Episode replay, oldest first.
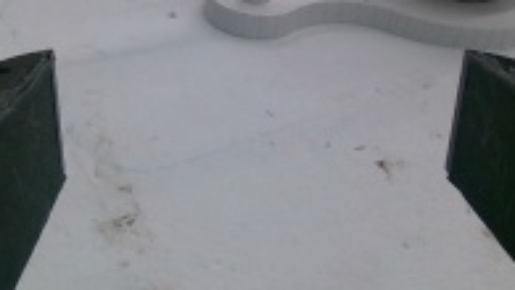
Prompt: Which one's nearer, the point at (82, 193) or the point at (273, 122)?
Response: point at (82, 193)

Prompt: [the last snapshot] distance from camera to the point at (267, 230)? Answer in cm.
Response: 22.8

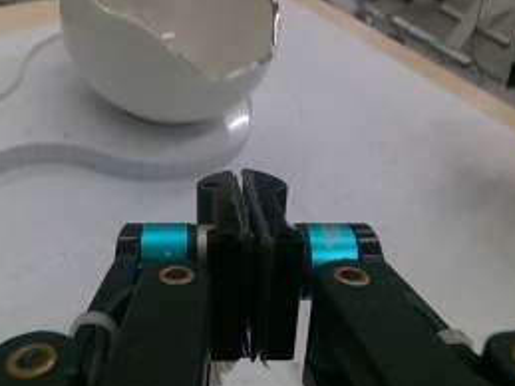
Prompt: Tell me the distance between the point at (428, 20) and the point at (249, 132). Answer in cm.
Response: 296.8

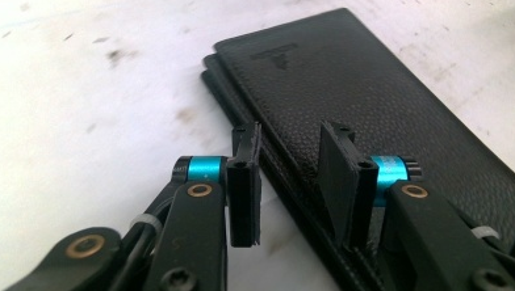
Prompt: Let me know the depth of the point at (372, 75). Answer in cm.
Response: 15.4

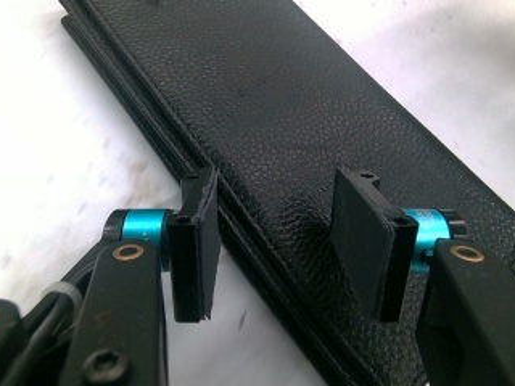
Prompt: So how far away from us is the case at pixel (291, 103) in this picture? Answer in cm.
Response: 14.0

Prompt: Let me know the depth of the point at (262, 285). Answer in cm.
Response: 9.5

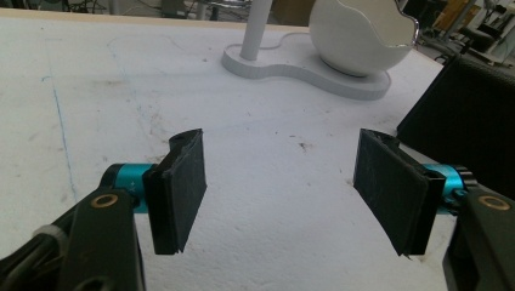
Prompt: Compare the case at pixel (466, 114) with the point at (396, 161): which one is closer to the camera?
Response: point at (396, 161)

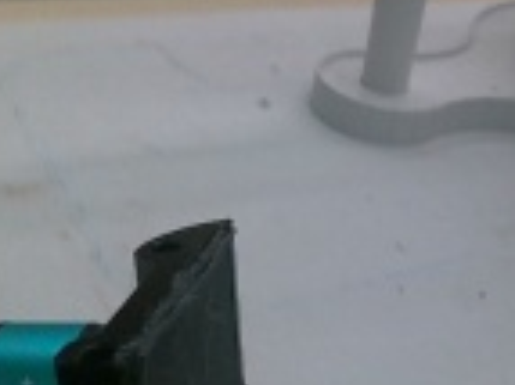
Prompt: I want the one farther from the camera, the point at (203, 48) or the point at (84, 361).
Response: point at (203, 48)

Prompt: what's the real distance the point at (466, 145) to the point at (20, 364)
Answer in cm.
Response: 26.2

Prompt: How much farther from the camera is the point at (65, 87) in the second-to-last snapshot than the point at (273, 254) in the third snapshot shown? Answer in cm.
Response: 10.4

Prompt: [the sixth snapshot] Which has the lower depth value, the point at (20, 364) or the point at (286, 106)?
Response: point at (20, 364)

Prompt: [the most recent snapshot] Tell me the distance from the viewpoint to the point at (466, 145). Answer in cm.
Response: 31.9

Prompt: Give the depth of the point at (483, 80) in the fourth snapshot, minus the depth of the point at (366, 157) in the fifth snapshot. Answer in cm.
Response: 11.3

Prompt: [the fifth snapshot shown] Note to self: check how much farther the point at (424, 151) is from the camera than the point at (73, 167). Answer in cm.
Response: 11.2

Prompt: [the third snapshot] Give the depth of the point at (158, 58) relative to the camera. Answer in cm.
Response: 14.9

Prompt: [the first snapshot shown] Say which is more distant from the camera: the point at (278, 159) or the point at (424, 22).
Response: point at (424, 22)

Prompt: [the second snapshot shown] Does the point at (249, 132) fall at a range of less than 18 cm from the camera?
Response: No.

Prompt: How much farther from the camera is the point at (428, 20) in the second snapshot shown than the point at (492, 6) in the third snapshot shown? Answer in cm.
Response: 266.7

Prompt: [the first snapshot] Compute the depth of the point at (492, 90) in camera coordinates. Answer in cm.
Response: 9.8

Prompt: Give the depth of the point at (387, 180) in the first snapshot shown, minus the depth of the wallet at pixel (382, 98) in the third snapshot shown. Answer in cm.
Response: 11.7

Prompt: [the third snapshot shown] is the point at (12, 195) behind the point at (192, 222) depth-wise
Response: Yes.

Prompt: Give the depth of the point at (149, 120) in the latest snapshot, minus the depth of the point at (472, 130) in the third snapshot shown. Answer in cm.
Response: 15.3

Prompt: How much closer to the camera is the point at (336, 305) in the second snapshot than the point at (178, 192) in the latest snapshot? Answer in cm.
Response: 20.4

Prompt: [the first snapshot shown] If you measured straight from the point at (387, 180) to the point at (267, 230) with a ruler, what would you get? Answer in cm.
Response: 6.3

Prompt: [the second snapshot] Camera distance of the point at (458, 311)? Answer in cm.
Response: 27.7

